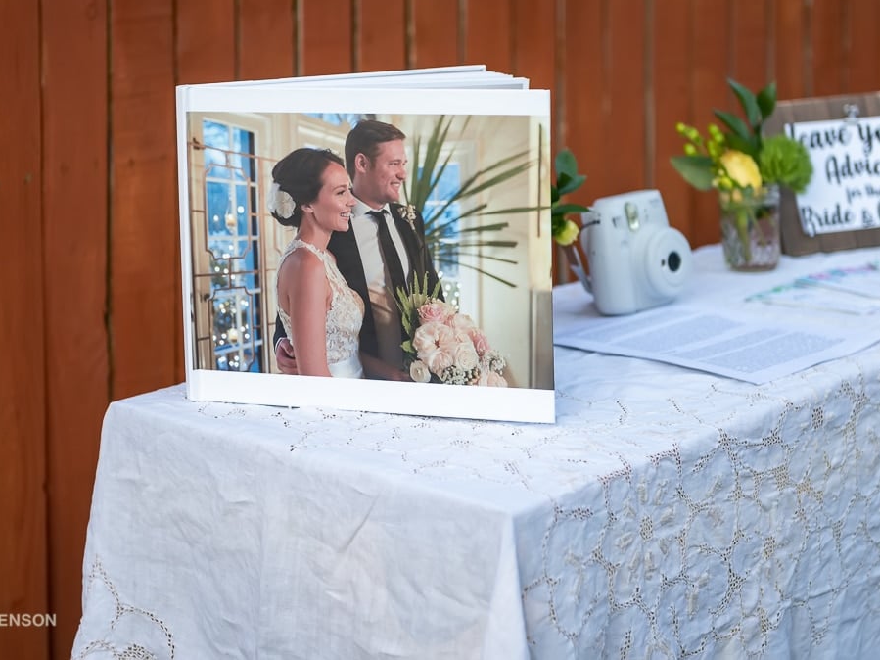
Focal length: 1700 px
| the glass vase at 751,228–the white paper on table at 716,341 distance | 0.4 meters |
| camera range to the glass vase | 1.9 meters |
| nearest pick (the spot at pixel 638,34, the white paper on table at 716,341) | the white paper on table at 716,341 |
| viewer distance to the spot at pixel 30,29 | 1.6 meters |
